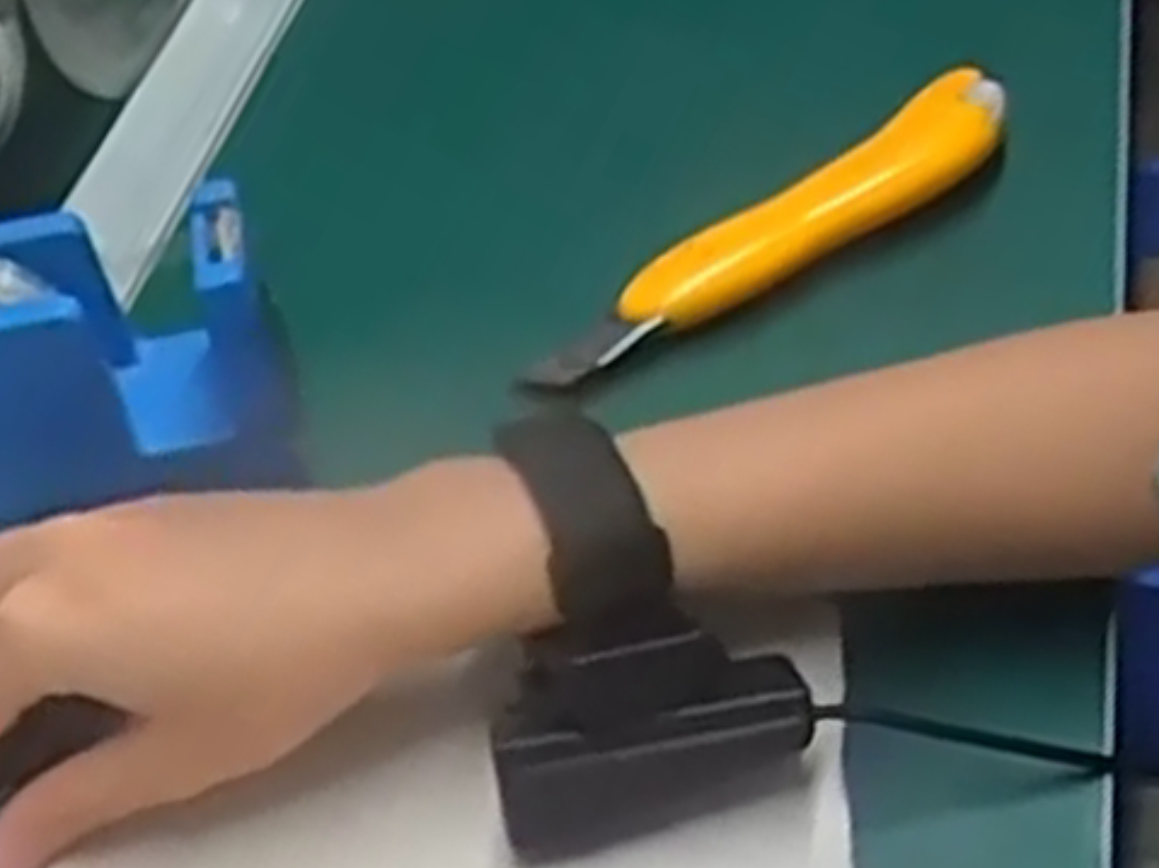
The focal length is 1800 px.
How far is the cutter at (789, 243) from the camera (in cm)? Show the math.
Edge pixels: (528, 389), (1004, 88)
Physical size across the view ≈ 16.9 cm
Size in pixels = √((1004 − 528)² + (389 − 88)²) = 563 px
Distance from the camera = focal length × physical size / size in pixels = 1800 × 16.9 / 563 = 54.0 cm
